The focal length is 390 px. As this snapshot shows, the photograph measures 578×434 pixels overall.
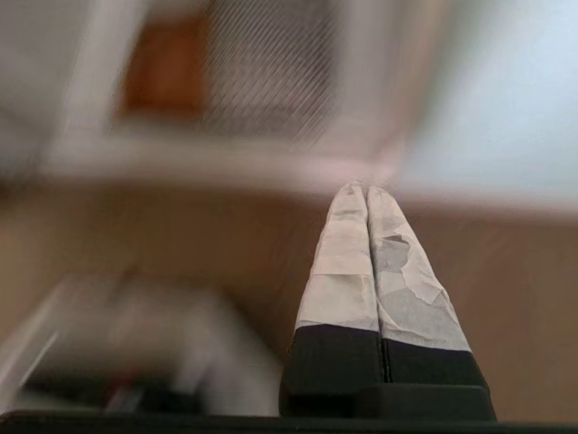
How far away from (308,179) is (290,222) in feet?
0.350

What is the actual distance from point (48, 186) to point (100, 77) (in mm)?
273

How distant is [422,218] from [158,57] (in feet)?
1.962

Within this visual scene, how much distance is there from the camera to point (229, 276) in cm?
83.5

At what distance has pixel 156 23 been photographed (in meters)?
0.747

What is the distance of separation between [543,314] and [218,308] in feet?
2.183

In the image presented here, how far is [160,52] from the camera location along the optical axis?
724 mm

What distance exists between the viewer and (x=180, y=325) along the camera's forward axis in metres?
0.827

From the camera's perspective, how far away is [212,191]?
2.883 ft

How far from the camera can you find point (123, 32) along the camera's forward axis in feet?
2.960

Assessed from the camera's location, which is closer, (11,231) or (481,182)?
(481,182)

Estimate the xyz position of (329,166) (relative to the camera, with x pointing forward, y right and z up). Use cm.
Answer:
(78.2, 8.3, 10.3)

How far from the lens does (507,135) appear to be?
1.578ft

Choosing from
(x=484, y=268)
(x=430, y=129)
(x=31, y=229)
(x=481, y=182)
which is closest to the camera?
(x=430, y=129)

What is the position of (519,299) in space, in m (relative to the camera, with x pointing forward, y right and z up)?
(0.747, 0.471, -0.168)

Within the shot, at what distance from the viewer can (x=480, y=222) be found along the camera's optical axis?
0.783 metres

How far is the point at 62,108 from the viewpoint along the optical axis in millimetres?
879

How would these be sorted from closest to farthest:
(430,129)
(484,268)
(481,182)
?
(430,129), (481,182), (484,268)

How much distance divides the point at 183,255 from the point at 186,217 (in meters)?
0.084

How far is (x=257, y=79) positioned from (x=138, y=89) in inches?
8.89

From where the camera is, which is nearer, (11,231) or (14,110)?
(14,110)

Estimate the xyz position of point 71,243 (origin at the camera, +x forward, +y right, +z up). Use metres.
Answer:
(0.896, -0.472, -0.059)

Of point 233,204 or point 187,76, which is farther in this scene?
point 233,204
